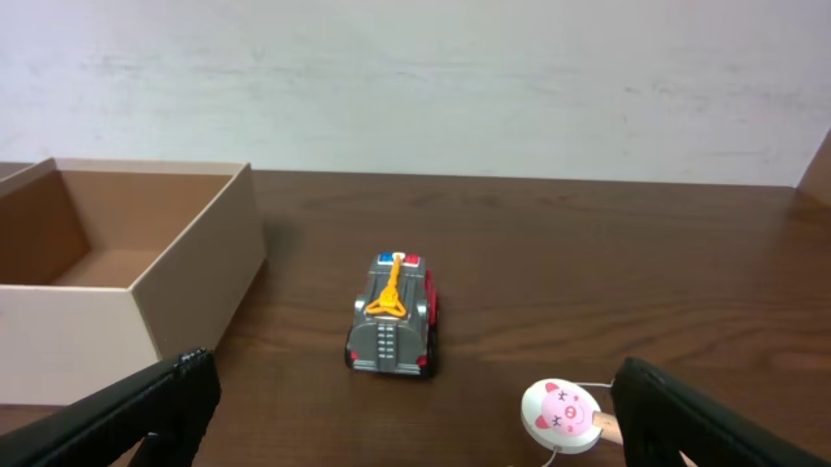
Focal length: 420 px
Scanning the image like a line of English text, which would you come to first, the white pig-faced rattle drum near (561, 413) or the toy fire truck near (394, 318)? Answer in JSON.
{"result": "the toy fire truck"}
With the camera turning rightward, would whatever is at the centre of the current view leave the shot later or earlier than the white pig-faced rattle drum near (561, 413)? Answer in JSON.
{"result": "earlier"}
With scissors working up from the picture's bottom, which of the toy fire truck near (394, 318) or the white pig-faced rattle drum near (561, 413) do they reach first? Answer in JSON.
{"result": "the white pig-faced rattle drum"}
